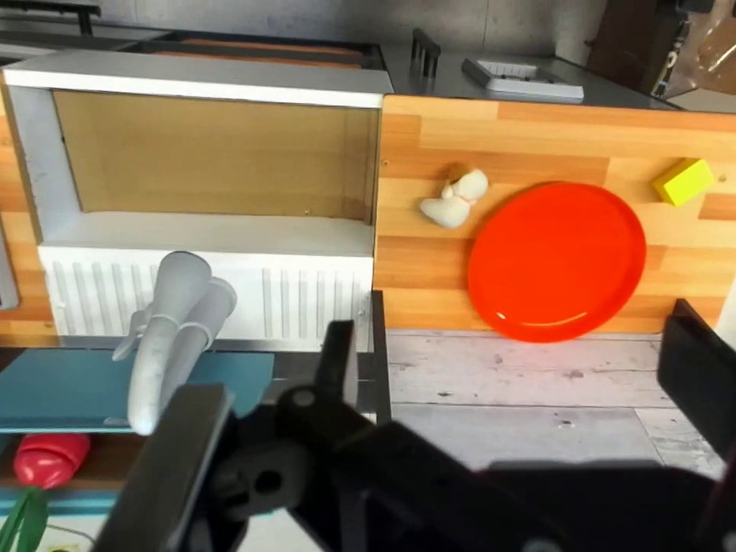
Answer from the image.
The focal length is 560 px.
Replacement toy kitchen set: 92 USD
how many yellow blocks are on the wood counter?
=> There is one yellow block.
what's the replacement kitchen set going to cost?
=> 92 USD
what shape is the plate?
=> round
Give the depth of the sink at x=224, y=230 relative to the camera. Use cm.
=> Roughly 63.7 cm.
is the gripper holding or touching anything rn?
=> nothing that I can see
